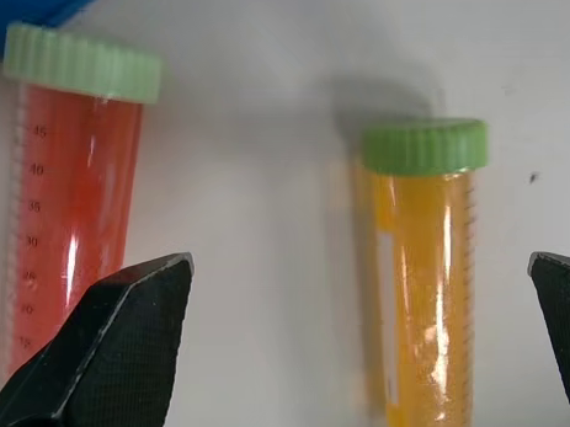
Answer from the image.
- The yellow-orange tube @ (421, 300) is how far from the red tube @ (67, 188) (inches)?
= 3.9
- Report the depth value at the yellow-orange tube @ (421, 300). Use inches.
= 5.4
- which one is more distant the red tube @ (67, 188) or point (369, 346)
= point (369, 346)
